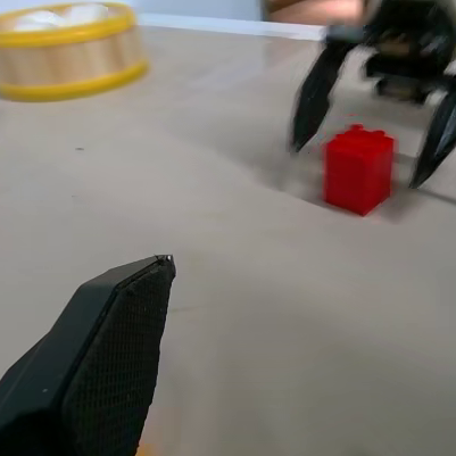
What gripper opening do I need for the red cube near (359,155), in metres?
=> 0.038 m
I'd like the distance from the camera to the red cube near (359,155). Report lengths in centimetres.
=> 23.5 cm
